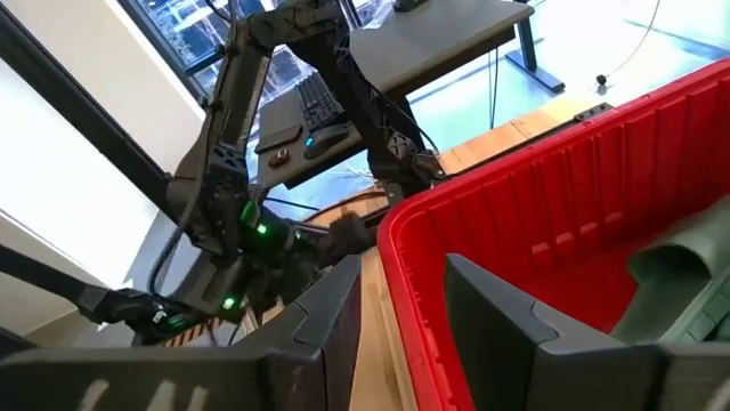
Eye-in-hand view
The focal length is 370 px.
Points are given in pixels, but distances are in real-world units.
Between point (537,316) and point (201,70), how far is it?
Approximately 12.0 feet.

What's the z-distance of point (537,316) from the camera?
The camera is 0.2 feet from point (537,316).

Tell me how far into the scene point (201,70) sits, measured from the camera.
Looks like 10.4 feet.

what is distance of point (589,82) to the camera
Point (589,82) sits about 7.4 feet away.

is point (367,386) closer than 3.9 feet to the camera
yes

